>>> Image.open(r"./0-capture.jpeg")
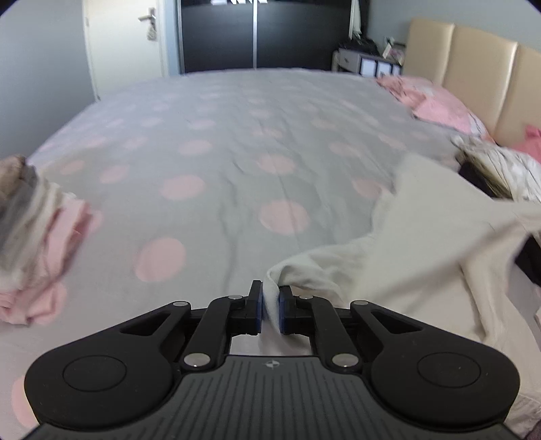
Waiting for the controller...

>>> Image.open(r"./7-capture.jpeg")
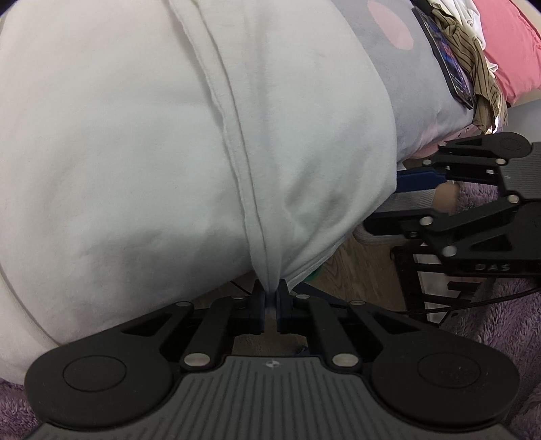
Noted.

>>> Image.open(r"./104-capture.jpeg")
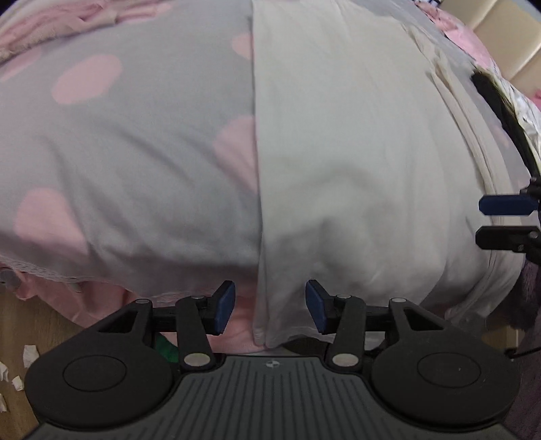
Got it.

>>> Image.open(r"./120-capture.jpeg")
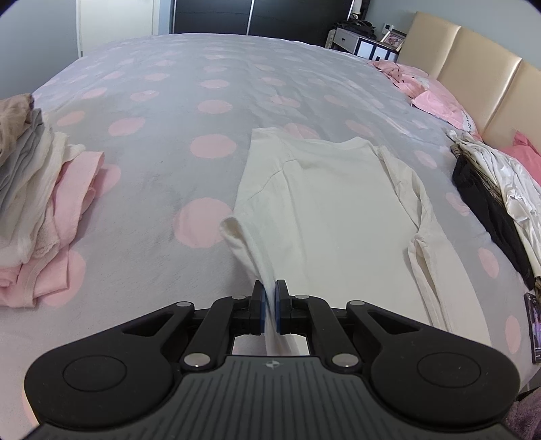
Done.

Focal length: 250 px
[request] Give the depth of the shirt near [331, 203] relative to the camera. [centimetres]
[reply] 33.6
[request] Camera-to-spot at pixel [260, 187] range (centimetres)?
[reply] 30.8
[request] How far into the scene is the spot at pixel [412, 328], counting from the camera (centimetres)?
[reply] 7.2
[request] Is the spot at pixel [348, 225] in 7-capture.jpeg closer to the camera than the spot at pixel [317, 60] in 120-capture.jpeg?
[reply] Yes.
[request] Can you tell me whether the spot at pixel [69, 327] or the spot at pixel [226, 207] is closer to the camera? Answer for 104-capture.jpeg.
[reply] spot at pixel [226, 207]
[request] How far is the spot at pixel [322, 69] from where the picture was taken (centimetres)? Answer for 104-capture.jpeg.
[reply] 19.6
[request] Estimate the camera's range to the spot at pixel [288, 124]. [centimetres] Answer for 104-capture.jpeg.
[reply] 15.9
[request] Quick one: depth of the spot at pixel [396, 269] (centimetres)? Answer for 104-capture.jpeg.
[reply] 16.1
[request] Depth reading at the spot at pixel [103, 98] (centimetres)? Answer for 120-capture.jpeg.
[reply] 45.0
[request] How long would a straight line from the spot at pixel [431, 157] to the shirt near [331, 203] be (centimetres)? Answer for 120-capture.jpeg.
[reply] 41.5
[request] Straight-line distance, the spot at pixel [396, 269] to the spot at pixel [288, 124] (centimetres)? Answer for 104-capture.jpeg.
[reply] 12.4
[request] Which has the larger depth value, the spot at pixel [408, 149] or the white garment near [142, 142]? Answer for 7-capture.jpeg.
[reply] spot at pixel [408, 149]
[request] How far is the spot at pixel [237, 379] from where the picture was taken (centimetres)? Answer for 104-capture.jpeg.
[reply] 5.2
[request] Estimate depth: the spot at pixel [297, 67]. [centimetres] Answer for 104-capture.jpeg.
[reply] 18.8
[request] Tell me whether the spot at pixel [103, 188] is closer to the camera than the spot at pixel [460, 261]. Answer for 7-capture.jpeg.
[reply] Yes.
